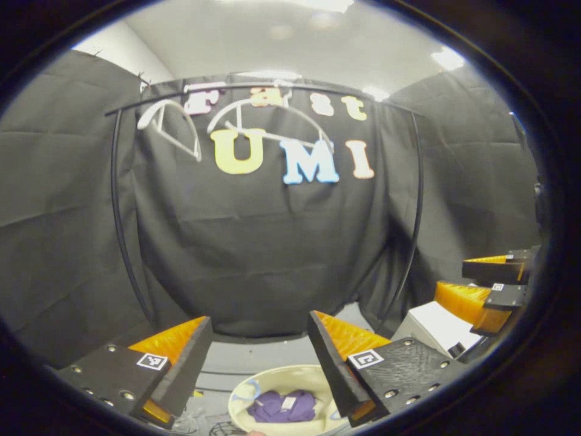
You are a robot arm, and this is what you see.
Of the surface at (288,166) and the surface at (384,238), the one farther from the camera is the surface at (384,238).
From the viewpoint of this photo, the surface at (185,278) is 906 mm away.
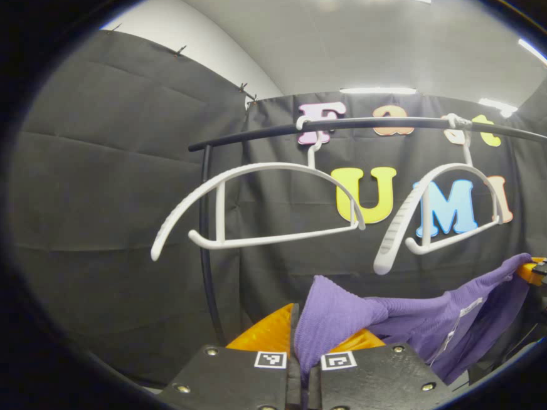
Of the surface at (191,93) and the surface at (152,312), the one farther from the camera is the surface at (191,93).
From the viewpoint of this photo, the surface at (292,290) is 834 mm away.
